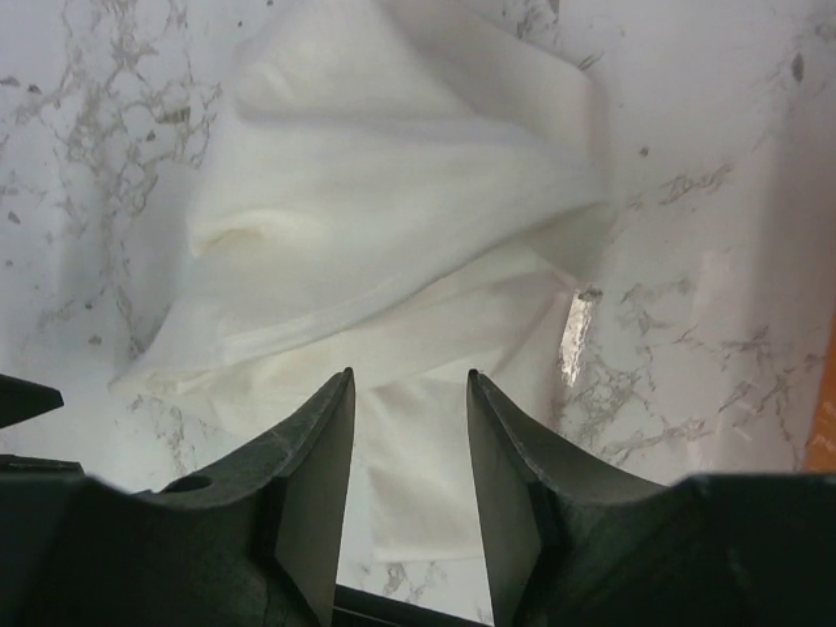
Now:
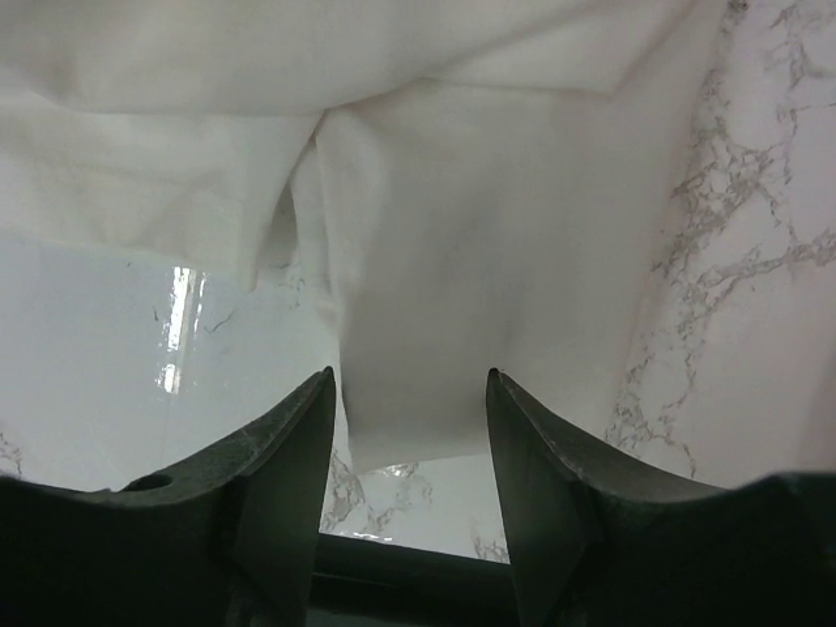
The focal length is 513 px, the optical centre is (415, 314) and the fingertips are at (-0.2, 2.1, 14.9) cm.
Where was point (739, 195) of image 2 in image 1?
[621, 399]
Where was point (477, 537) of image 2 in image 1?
[478, 608]
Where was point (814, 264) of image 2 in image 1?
[686, 439]
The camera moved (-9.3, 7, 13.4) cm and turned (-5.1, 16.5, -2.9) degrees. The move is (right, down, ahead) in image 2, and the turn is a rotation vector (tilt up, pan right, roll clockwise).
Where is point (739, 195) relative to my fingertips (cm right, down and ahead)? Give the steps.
Same point in image 1: (621, 399)
Lens distortion: small
Without the rotation = (621, 399) rotated by (5.1, -16.5, 2.9) degrees = (459, 354)
Parallax in x = 459 - 739 = -280 px
Pixels from centre = 459 - 415 = 44 px
Depth = (focal length * move right - pixels from centre * move ahead) / parallax = (513 * (-9.3) - 44 * 13.4) / (-280) = (-4770.9 - 589.6) / (-280) = -5360.5 / (-280) = 19.1 cm
Right of the camera ≈ 12.3 cm
Down from the camera ≈ -4.5 cm
From the fingertips = (right, down, depth) - fingertips = (12.3, -4.5, 19.1) - (-0.2, 2.1, 14.9) = (12.5, -6.6, 4.2) cm
If I closed now, would that point be between the fingertips? no
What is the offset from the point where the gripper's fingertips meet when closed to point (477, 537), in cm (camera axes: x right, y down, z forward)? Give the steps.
Same point in image 1: (478, 608)
Lens distortion: small
Without the rotation = (478, 608) rotated by (5.1, -16.5, 2.9) degrees = (316, 552)
Parallax in x = 316 - 477 = -161 px
Pixels from centre = 316 - 415 = -99 px
Depth = (focal length * move right - pixels from centre * move ahead) / parallax = (513 * (-9.3) - (-99) * 13.4) / (-161) = (-4770.9 - (-1326.6)) / (-161) = -3444.3 / (-161) = 21.4 cm
Right of the camera = (x - centre x) * depth / focal length = (477 - 415) * 21.4 / 513 = 2.6 cm
Down from the camera = (y - centre y) * depth / focal length = (537 - 314) * 21.4 / 513 = 9.3 cm
From the fingertips = (right, down, depth) - fingertips = (2.6, 9.3, 21.4) - (-0.2, 2.1, 14.9) = (2.8, 7.2, 6.5) cm
If I closed now, would that point be between the fingertips? no
